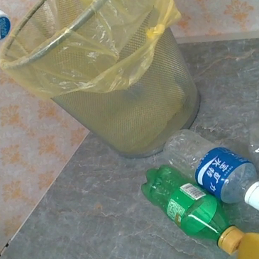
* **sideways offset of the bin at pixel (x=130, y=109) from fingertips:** right 0.049 m
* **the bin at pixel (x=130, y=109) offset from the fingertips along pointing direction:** 0.340 m
